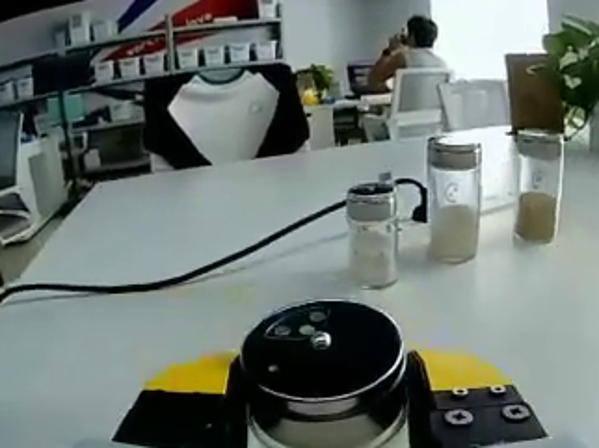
Which object lies further away from the lens, the surface at (118, 136) or the surface at (64, 82)? Reply in plain English.
Farther: the surface at (118, 136)
What is the distance between the camera and the surface at (462, 151)? Reply in plain English.
Somewhere near 0.33 m.
distance camera the surface at (341, 415)
Reply in plain English.
Maybe 0.08 m.
how far behind the surface at (309, 227), depth-wise, is the surface at (525, 0)? Reply in plain English.
By about 1.88 m.
what is distance of the surface at (250, 10) to the camera
Reply in plain English.
4.51 m, roughly.
The surface at (309, 227) from the surface at (341, 415), distance? Reply in plain English.
I get 0.42 m.
